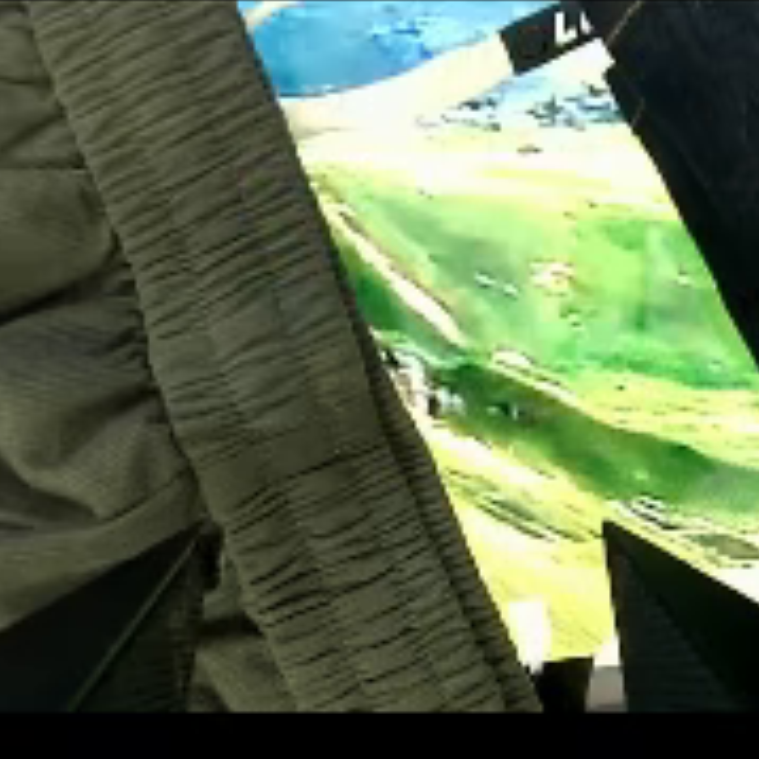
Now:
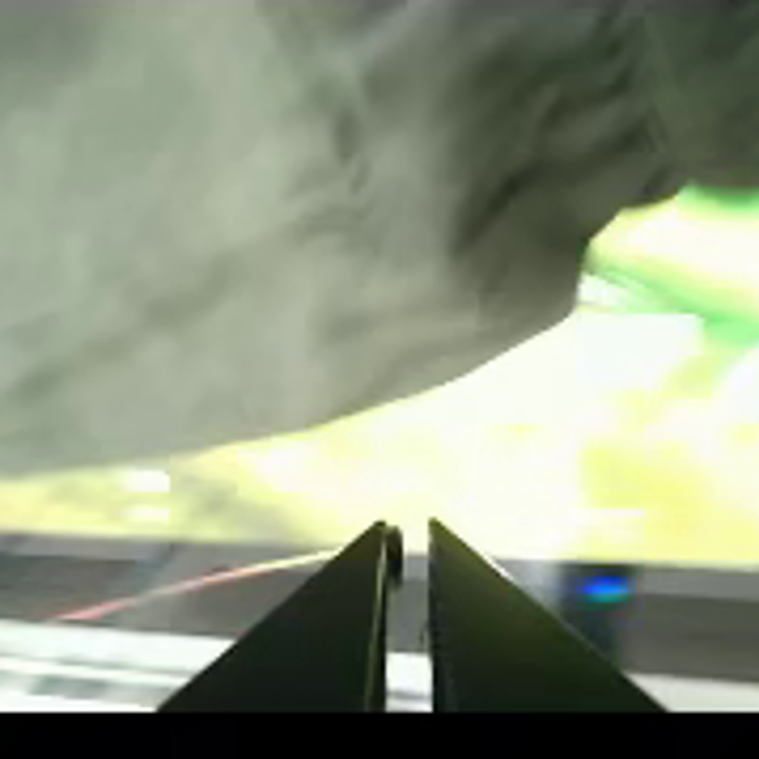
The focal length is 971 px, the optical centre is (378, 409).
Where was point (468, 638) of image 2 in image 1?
on the gripper
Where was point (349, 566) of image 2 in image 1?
on the gripper
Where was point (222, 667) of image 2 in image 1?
on the gripper
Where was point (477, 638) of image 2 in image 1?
on the gripper
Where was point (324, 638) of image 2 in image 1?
on the gripper
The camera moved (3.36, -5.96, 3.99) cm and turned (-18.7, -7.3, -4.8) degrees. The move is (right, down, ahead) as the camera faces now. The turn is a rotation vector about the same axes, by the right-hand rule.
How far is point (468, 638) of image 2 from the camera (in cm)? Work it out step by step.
Match in image 1: it moves with the camera, so can't triangulate
Depth ~ 14.2 cm
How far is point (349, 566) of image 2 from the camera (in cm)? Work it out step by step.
Match in image 1: it moves with the camera, so can't triangulate
Depth ~ 17.0 cm
